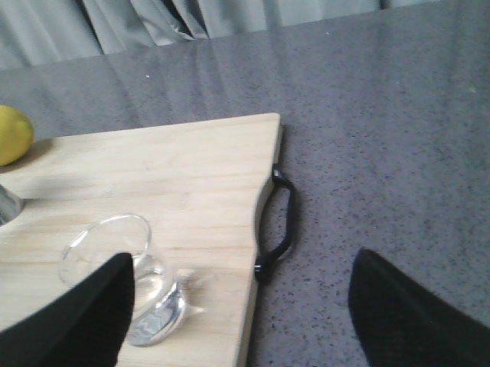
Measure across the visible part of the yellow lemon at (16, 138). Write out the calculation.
True size: about 5.3 cm
Endpoints: (16, 110), (16, 159)
Apparent size = 159 - 110 = 49 px
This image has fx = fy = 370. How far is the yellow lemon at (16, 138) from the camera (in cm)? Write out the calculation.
Distance from the camera = focal length * true size / apparent size = 370 * 5.3 / 49 = 40.0 cm
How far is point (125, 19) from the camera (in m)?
0.694
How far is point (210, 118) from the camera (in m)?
0.444
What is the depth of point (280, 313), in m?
0.227
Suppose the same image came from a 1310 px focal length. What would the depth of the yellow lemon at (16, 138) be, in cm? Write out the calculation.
Distance from the camera = focal length * true size / apparent size = 1310 * 5.3 / 49 = 141.7 cm
